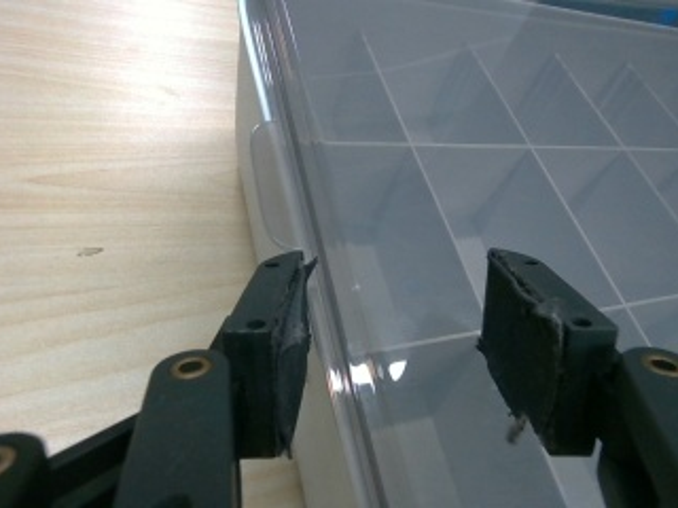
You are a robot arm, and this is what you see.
The depth of the spot at pixel (x=291, y=286) is 0.086 meters.
Of the spot at pixel (x=64, y=307) and the spot at pixel (x=191, y=223), the camera is closer to the spot at pixel (x=64, y=307).
Of the two, the spot at pixel (x=604, y=100) and the spot at pixel (x=518, y=240), the farther is the spot at pixel (x=604, y=100).
The spot at pixel (x=242, y=382) has a depth from the camera of 0.073 meters.
The distance between the lens and the spot at pixel (x=621, y=47) is 0.258 meters.
The actual distance between the spot at pixel (x=64, y=307) and the spot at pixel (x=518, y=240) is close to 0.170 meters.
The straight-line distance between the spot at pixel (x=242, y=382) and the spot at pixel (x=604, y=100) is 0.251 meters.
